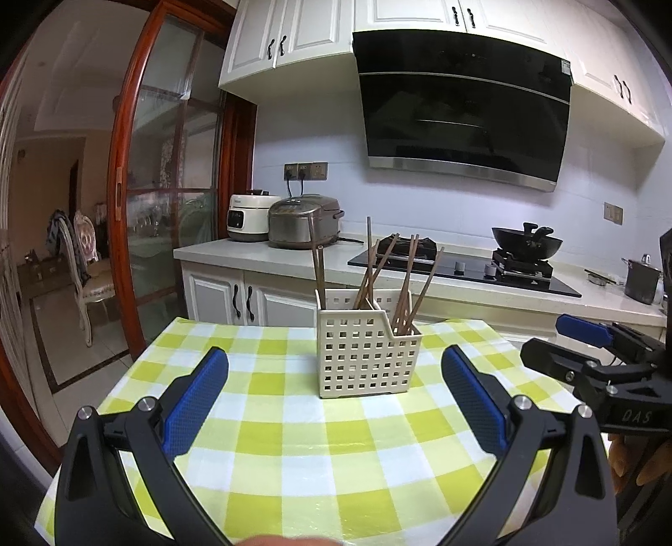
I'd like the distance from the camera to the green-and-white checked tablecloth at (294, 441). -> around 27.3 cm
Between the cream perforated utensil holder at (368, 351) and the range hood at (462, 105), which is further from where the shot was taken? -> the range hood
I'd like the distance from the camera to the wok at (527, 244). -> around 68.8 cm
